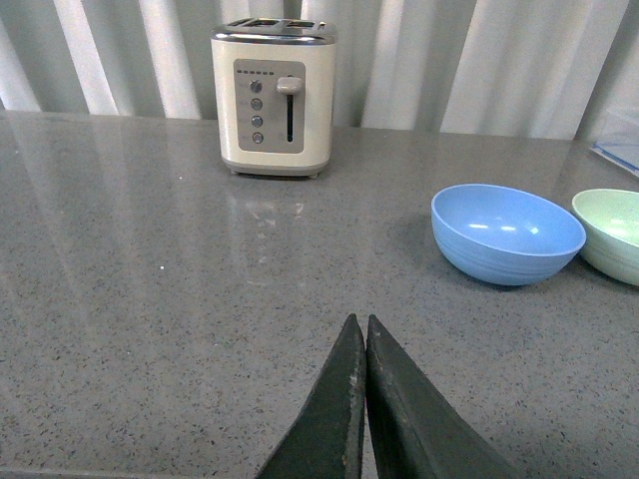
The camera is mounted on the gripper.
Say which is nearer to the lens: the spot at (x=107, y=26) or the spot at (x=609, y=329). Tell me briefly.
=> Should be the spot at (x=609, y=329).
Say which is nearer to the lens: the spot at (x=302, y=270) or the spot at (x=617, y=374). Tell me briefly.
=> Should be the spot at (x=617, y=374).
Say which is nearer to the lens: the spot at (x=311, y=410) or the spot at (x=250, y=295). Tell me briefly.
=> Should be the spot at (x=311, y=410).
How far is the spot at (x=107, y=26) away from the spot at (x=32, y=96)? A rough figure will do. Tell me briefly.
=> 8 in
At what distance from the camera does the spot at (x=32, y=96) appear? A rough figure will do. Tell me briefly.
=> Close to 30 in.
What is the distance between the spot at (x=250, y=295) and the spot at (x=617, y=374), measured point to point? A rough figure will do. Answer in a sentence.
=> It's about 11 in.
